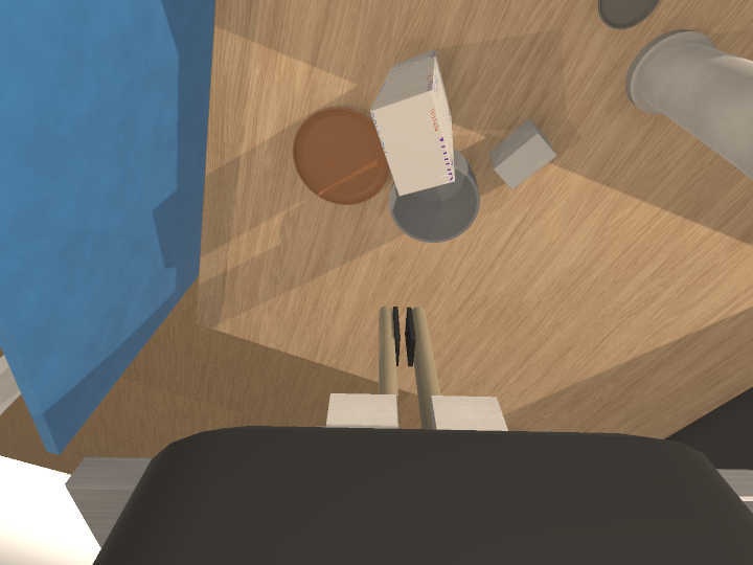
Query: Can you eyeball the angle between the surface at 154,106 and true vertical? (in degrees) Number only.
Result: 0
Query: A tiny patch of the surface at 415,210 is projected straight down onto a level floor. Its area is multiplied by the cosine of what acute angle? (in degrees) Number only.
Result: 81
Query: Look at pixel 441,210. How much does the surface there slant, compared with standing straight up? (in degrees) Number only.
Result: 11
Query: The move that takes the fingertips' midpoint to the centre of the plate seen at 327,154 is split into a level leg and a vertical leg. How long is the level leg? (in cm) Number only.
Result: 19.2
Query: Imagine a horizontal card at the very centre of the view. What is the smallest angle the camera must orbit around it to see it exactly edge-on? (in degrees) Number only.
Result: 50
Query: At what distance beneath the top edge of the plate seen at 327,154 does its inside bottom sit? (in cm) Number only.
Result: 1.0
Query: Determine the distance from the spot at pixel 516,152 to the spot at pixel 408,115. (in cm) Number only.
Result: 21.3
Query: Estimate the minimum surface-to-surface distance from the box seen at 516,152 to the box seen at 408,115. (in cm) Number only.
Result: 7.6
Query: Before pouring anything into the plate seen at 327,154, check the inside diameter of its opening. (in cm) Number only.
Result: 14.7
